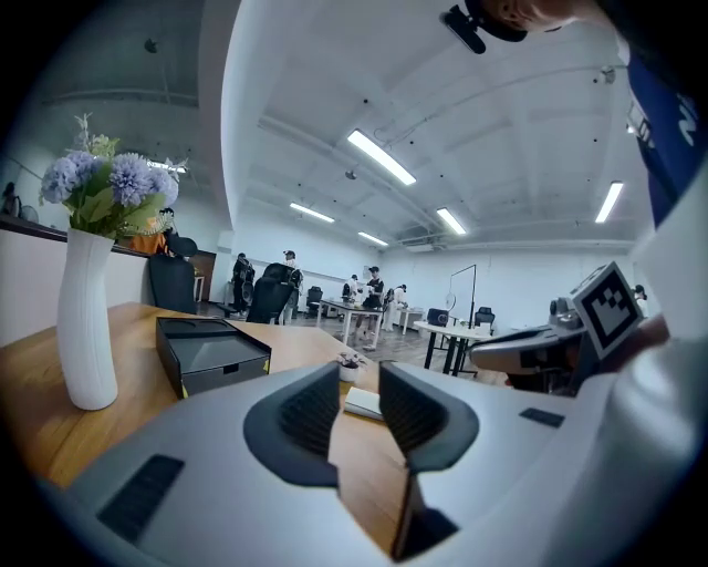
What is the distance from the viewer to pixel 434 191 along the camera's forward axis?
3.462 m

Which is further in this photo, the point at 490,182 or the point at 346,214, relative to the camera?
the point at 346,214

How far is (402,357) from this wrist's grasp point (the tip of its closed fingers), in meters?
3.112

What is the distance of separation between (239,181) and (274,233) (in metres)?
2.127

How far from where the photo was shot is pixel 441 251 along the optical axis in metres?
5.104

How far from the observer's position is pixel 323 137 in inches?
95.30

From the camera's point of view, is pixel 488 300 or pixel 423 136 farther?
pixel 488 300

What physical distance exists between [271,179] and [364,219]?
118.61 inches

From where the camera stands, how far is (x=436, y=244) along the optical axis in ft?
16.314

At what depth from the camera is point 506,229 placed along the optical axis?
355.4 centimetres

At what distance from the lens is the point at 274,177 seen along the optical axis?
3581 millimetres

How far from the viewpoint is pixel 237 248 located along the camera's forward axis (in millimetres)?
4061

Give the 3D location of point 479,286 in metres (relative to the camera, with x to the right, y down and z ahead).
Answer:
(3.457, 0.095, 4.098)

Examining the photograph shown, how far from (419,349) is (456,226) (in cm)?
290.8

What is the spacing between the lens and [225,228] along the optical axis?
12.448 ft

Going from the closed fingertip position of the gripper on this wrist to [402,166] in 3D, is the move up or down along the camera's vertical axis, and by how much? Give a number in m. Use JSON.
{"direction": "up", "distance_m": 1.698}

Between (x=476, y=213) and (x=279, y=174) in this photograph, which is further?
(x=476, y=213)

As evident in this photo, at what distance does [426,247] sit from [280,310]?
16.533 ft

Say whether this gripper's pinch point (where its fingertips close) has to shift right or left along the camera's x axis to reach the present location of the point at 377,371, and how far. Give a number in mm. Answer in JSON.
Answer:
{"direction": "right", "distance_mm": 62}

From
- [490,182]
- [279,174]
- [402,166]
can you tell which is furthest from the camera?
[279,174]

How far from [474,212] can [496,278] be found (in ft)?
6.252

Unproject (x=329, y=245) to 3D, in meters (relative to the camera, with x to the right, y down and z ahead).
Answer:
(-0.939, -1.282, 5.570)

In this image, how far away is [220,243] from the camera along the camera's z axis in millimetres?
3760

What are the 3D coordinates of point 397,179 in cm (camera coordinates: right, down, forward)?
(90.6, -228.2, 331.0)

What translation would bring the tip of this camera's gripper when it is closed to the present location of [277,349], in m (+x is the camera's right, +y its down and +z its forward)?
(-0.282, 0.176, 0.413)

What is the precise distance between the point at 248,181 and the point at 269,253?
2.066m

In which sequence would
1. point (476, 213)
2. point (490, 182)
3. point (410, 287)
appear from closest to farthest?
1. point (490, 182)
2. point (476, 213)
3. point (410, 287)
